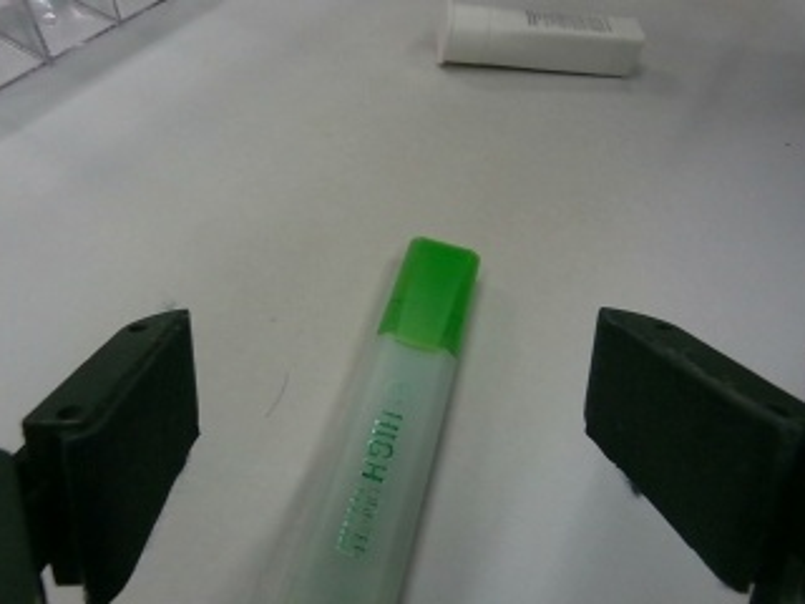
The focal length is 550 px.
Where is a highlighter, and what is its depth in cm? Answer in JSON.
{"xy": [350, 554], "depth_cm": 11.9}
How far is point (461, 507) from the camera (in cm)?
14.0
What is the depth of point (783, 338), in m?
0.17
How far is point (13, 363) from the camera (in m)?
0.16
